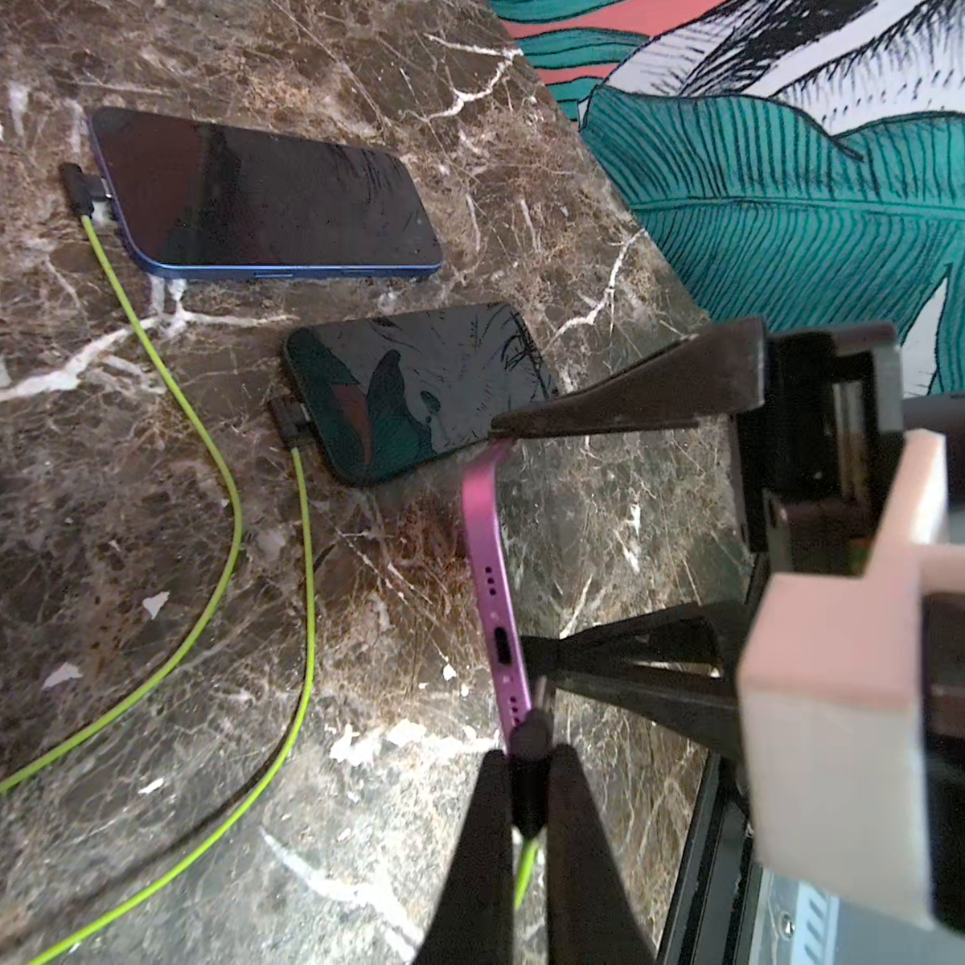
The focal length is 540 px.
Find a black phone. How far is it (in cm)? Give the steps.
Location: (407, 383)
Edge pixels: (396, 315), (452, 450)
Apparent span = sqrt((452 - 396)^2 + (450 - 315)^2) = 146 px
Real span ≈ 7.1 cm
Distance from the camera = focal length * real span / apparent span = 540 * 7.1 / 146 = 26.3 cm
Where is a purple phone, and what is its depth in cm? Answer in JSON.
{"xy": [482, 517], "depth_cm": 11.2}
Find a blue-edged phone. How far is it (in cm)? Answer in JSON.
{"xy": [235, 203], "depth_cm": 23.7}
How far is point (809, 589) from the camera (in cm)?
8.3
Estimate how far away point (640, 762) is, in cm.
28.1
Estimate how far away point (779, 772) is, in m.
0.069
